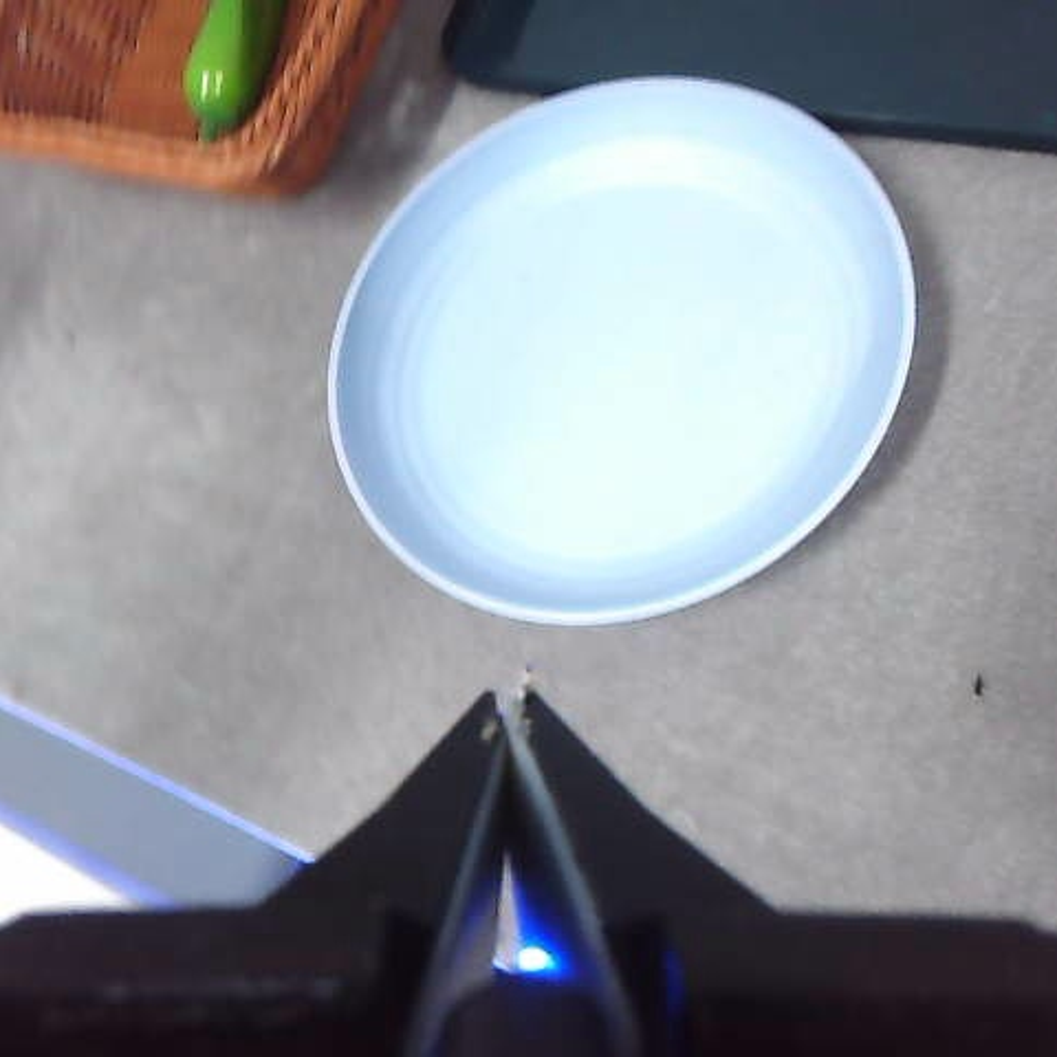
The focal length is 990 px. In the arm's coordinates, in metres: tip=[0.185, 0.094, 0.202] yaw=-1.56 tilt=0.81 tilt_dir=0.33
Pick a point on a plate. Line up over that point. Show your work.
Plate: at (619, 353)
Where the gripper would land: (707, 865)
Error right in the image: about -0.018 m
Error up in the image: about 0.173 m
Image right, in the arm's axes = (cos(yaw), sin(yaw)) = (cos(-1.56), sin(-1.56)) = (0.011, -1.000)
Image up, in the arm's axes = (-sin(yaw), cos(yaw)) = (1.000, 0.011)
Move = error right * image right + error up * image up = -0.018 * (0.011, -1.000) + 0.173 * (1.000, 0.011) = (0.173, 0.020) m
Target = tip + move = (0.185, 0.094) + (0.173, 0.020) = (0.358, 0.114) m
Length of the move = sqrt(0.173^2 + 0.020^2) = 0.174 m
Lined up before moving (within 0.02 m)? 0.174 >= 0.02, so no
